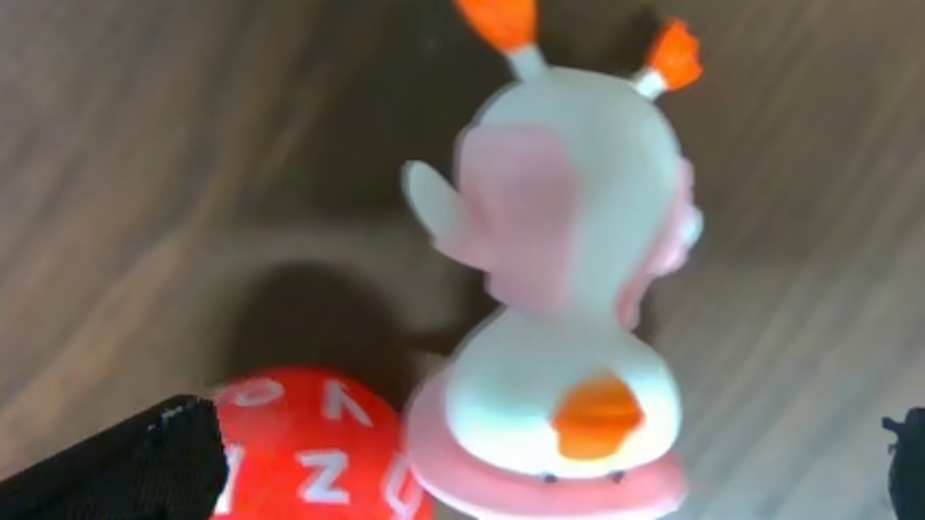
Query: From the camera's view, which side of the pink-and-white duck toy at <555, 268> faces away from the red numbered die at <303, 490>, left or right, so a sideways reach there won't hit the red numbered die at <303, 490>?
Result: right
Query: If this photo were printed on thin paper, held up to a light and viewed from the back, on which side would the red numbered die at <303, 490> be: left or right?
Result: right
